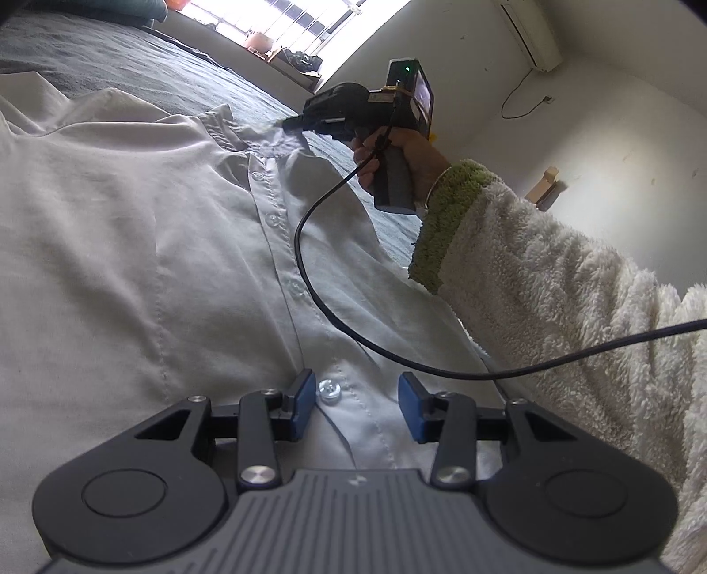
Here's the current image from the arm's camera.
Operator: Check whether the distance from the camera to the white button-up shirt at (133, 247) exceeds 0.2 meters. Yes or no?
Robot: no
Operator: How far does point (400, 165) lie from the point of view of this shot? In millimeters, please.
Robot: 311 millimeters
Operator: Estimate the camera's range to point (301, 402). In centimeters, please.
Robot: 11.0 centimeters
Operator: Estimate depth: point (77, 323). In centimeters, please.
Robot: 8.2 centimeters
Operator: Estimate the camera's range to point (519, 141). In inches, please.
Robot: 79.7 inches
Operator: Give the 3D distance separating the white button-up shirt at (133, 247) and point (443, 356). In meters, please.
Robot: 0.235 meters
